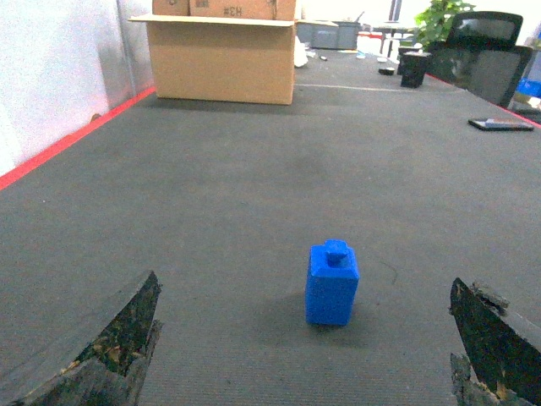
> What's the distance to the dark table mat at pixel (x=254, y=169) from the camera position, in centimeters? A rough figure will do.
The depth of the dark table mat at pixel (x=254, y=169) is 69 centimeters.
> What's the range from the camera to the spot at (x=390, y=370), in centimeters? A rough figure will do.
From the viewpoint of this photo, the spot at (x=390, y=370) is 32 centimeters away.
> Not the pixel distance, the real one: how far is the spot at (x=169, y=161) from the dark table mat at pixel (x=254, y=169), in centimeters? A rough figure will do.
The direct distance between the spot at (x=169, y=161) and the dark table mat at pixel (x=254, y=169) works out to 18 centimeters.
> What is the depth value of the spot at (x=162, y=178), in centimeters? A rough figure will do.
From the lens, the spot at (x=162, y=178) is about 64 centimeters away.
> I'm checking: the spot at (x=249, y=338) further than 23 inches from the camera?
No
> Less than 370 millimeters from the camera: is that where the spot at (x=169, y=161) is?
No
